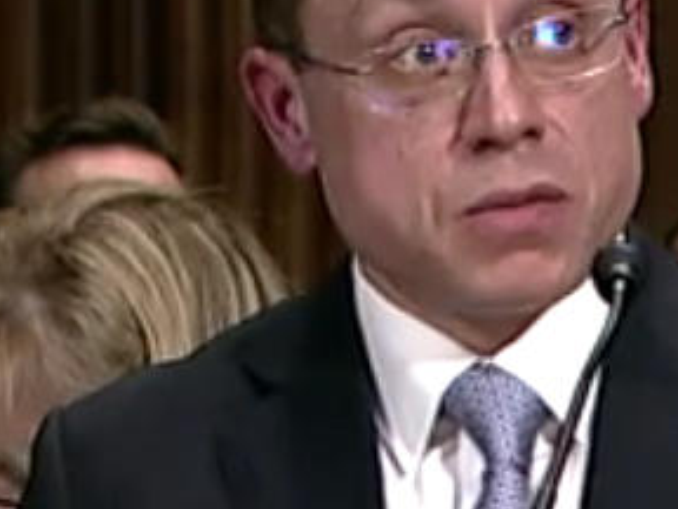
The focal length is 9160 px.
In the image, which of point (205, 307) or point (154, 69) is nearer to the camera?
point (205, 307)

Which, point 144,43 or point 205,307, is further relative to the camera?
point 144,43

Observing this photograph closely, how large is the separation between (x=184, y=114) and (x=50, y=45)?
0.41 meters

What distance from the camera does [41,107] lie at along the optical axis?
39.2ft

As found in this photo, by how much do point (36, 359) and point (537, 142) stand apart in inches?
45.5

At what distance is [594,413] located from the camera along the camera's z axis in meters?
5.99

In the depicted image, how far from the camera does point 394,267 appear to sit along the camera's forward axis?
613 centimetres

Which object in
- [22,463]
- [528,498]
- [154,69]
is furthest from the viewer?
[154,69]

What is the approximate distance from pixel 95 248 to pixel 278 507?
126 cm

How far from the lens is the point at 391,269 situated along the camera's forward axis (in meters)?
6.14

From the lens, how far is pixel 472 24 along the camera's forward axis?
602cm

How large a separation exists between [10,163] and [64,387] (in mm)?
3388

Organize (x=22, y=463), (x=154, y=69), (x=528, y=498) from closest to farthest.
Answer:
(x=528, y=498), (x=22, y=463), (x=154, y=69)

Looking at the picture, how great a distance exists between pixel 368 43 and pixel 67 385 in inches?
39.0

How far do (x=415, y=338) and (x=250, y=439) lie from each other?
0.13 m

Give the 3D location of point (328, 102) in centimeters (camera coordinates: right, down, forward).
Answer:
(-1, -10, 618)

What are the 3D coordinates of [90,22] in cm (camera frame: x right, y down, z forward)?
(-32, -30, 1198)

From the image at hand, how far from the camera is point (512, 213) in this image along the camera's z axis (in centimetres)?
598

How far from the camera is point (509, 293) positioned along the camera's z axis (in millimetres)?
5987

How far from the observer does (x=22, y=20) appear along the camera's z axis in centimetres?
1207

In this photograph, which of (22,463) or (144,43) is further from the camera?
(144,43)

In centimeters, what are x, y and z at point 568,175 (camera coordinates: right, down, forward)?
(15, -5, 597)

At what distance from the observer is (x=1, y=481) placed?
23.2 ft
